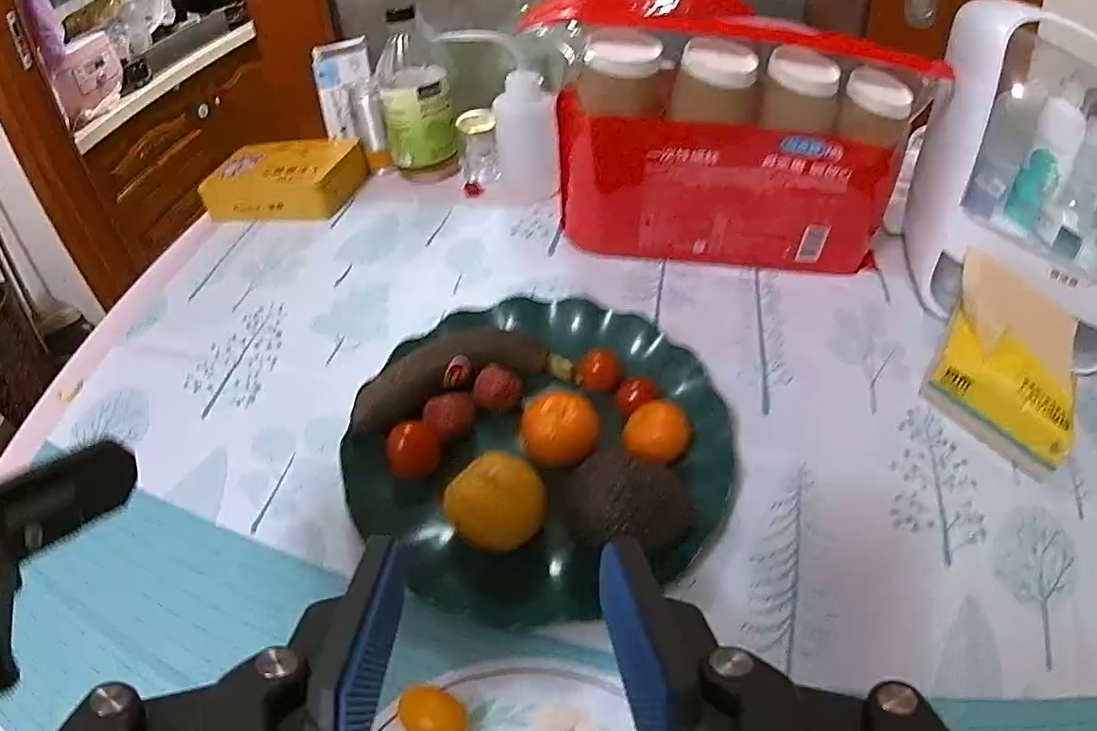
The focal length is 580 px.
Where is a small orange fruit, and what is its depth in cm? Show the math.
Pixel: (558, 426)
Endpoints: (520, 428), (600, 428)
Size in pixels = 600 − 520 = 80 px
Physical size ≈ 4.7 cm
Distance = focal length × physical size ÷ size in pixels = 580 × 4.7 ÷ 80 = 34.1 cm
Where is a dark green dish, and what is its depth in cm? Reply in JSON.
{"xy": [548, 579], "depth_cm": 30.8}
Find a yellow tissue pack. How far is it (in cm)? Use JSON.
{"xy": [984, 392], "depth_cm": 31.1}
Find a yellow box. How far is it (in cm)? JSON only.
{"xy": [307, 178], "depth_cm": 55.1}
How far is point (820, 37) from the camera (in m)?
0.304
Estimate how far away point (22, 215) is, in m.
1.022
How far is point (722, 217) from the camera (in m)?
0.423
